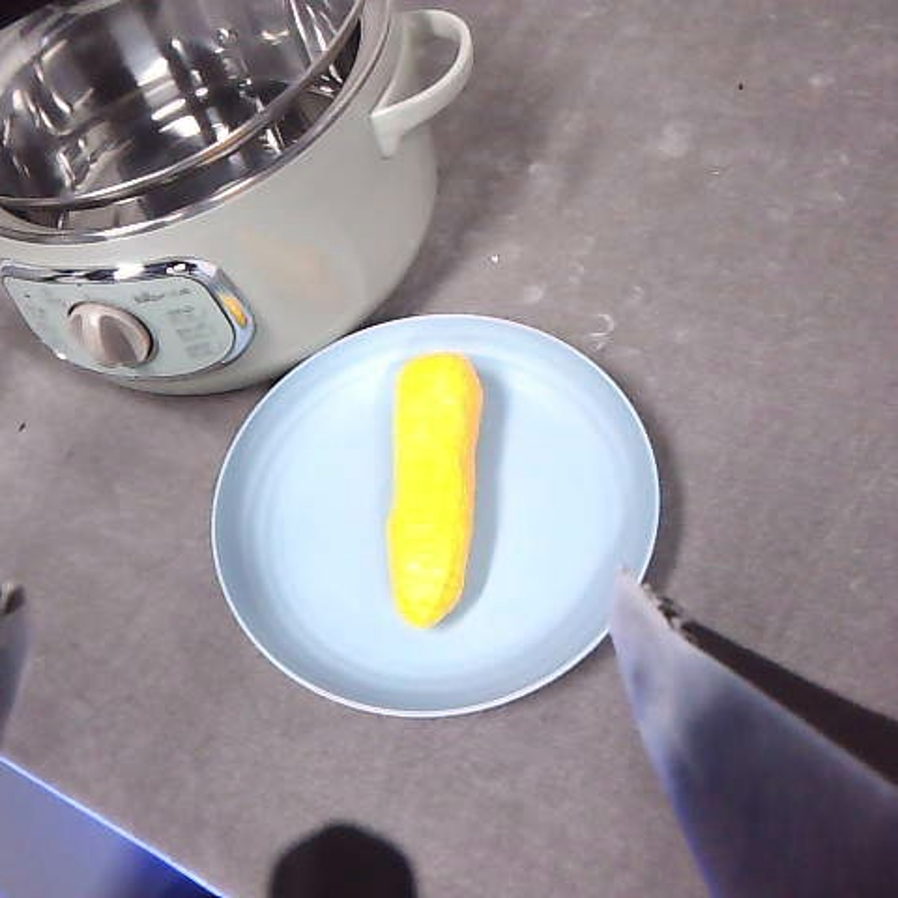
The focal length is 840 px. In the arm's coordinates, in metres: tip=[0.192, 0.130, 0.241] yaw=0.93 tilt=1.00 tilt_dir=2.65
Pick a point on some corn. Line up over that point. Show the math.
Corn: at (436, 410)
Spot straight below the gripper: (464, 862)
Gap right in the picture ≈ 0.008 m (measured in the arm's xy plane; from this camera angle, the point appears left of the landing spot)
Gap up in the picture ≈ 0.178 m
Picture right, in the arm's axes = (cos(yaw), sin(yaw)) = (cos(0.93), sin(0.93)) = (0.598, 0.802)
Picture up, in the arm's axes = (-sin(yaw), cos(yaw)) = (-0.802, 0.598)
Move = gap right × picture right + gap up × picture up = 0.008 × (0.598, 0.802) + 0.178 × (-0.802, 0.598) = (-0.138, 0.113) m
Goal = tip + move = (0.192, 0.130) + (-0.138, 0.113) = (0.054, 0.243) m
Length of the move = √((-0.138)² + 0.113²) = 0.178 m
Lined up before moving (within 0.02 m)? 0.178 ≥ 0.02, so no
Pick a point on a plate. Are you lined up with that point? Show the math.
Plate: at (565, 459)
Spot straight below the gripper: (464, 862)
Gap right in the picture ≈ 0.063 m
Gap up in the picture ≈ 0.164 m
Picture right, in the arm's axes = (cos(yaw), sin(yaw)) = (cos(0.93), sin(0.93)) = (0.598, 0.802)
Picture up, in the arm's axes = (-sin(yaw), cos(yaw)) = (-0.802, 0.598)
Move = gap right × picture right + gap up × picture up = 0.063 × (0.598, 0.802) + 0.164 × (-0.802, 0.598) = (-0.094, 0.149) m
Goal = tip + move = (0.192, 0.130) + (-0.094, 0.149) = (0.098, 0.279) m
Length of the move = √((-0.094)² + 0.149²) = 0.176 m
Lined up (within 0.02 m)? 0.176 ≥ 0.02, so no
